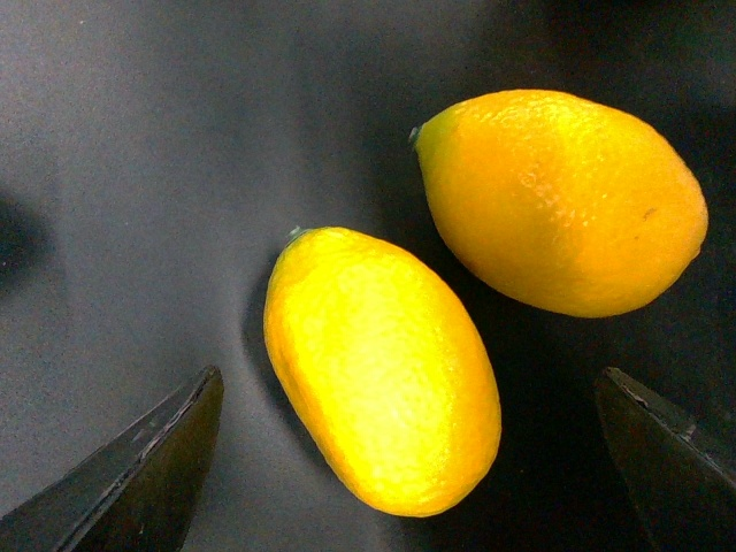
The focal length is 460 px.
Based on the photo, the length of the small yellow fruit at pixel (376, 351) is estimated at 81mm.
The small yellow fruit at pixel (376, 351) has a width of 52mm.
Seen from the camera, the small yellow fruit at pixel (376, 351) lies at a depth of 106mm.
